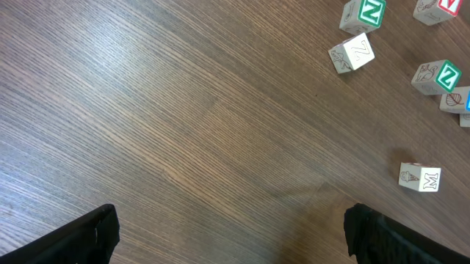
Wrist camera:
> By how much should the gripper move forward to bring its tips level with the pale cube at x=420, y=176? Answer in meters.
0.162 m
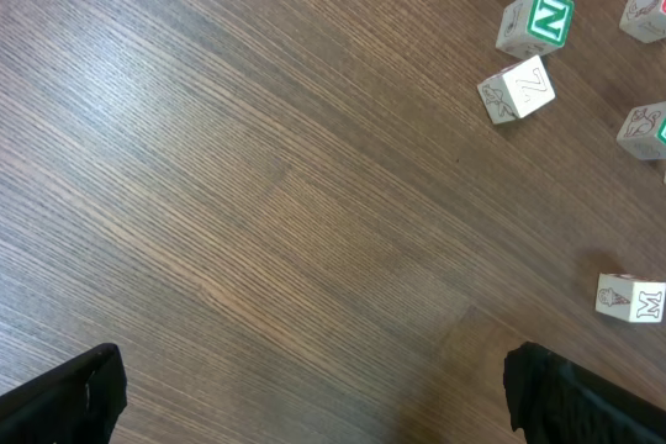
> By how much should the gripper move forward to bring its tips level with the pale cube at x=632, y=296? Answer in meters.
0.162 m
